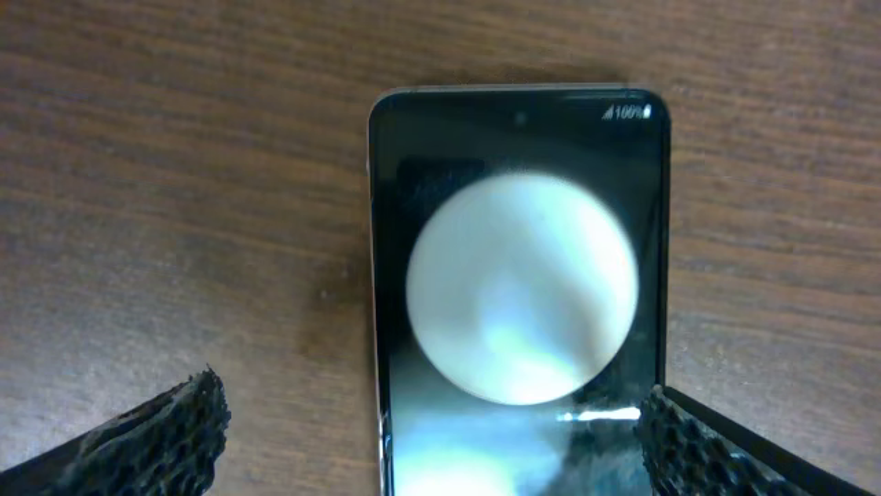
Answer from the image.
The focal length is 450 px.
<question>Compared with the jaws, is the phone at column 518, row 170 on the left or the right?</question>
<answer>Right.</answer>
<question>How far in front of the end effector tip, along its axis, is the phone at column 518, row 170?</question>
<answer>Roughly 3.2 cm.</answer>
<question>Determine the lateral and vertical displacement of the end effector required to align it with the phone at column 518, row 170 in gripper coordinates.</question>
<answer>Right 1.9 cm, up 4.2 cm.</answer>
